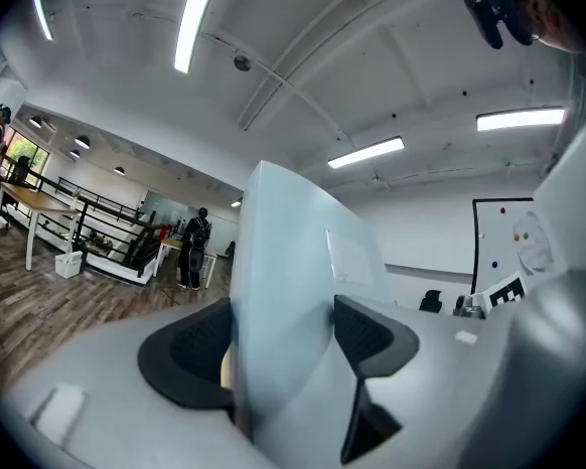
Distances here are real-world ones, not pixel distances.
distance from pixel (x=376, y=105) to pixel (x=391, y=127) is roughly 47cm
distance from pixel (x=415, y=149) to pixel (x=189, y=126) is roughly 409cm
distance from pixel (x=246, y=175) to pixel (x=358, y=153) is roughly 210cm
